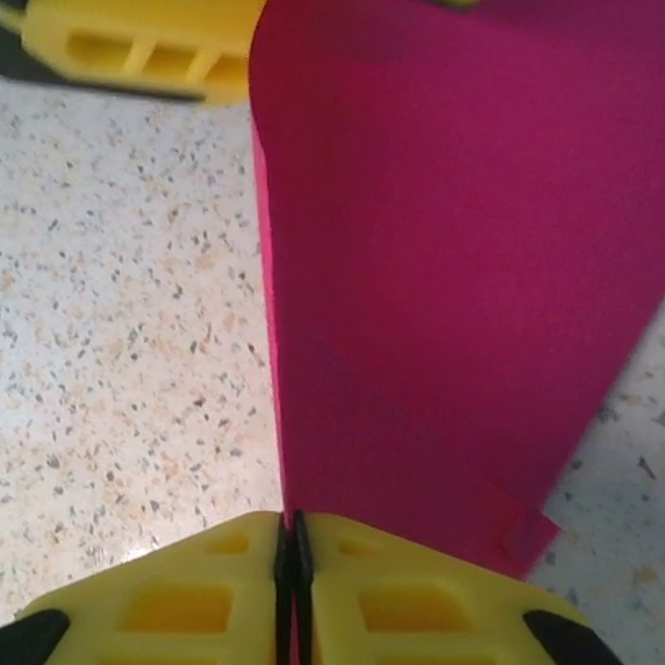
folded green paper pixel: Not found.
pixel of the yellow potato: No yellow potato visible.
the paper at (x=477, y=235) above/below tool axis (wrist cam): 2.6 centimetres up.
